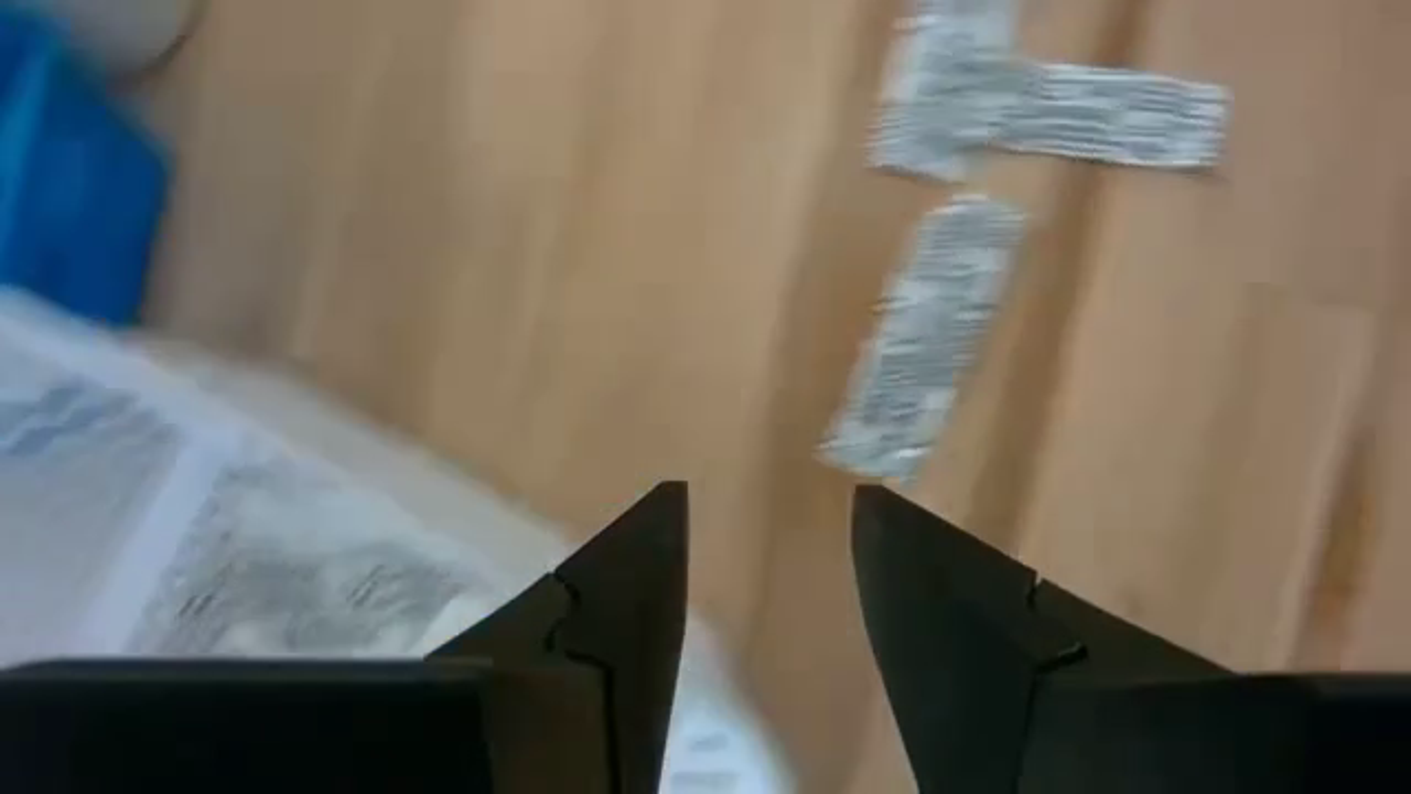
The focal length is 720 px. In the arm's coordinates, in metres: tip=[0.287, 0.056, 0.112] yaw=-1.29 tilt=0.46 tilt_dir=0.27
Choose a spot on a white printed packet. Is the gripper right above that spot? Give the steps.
White printed packet: pixel (221, 550)
Going straight down, the gripper lands at: (744, 505)
Error right in the image ≈ -0.154 m
Error up in the image ≈ -0.013 m
Image right, in the arm's axes = (cos(yaw), sin(yaw)) = (cos(-1.29), sin(-1.29)) = (0.277, -0.961)
Image up, in the arm's axes = (-sin(yaw), cos(yaw)) = (0.961, 0.277)
Move = error right * image right + error up * image up = -0.154 * (0.277, -0.961) + (-0.013) * (0.961, 0.277) = (-0.055, 0.144) m
New position = tip + move = (0.287, 0.056) + (-0.055, 0.144) = (0.232, 0.200) m
Distance to move = sqrt((-0.055)^2 + 0.144^2) = 0.154 m
Lined up (within 0.02 m)? 0.154 >= 0.02, so no
